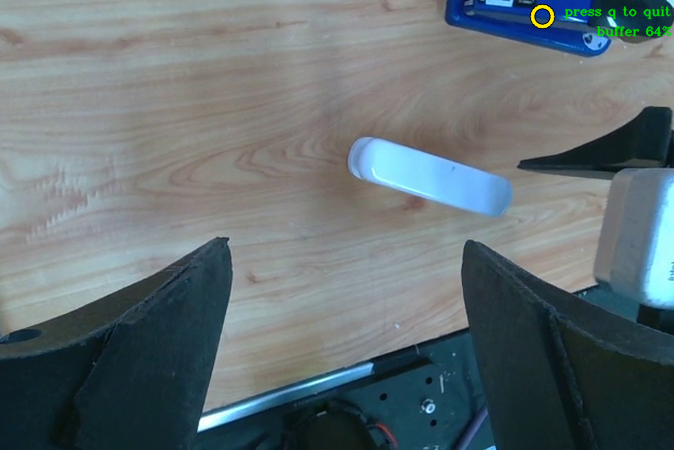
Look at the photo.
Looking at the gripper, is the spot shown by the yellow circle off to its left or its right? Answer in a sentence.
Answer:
For alignment with the spot shown by the yellow circle, the direction of travel is right.
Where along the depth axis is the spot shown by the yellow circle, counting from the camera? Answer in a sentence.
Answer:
From where the picture was taken, the spot shown by the yellow circle is about 30.9 cm away.
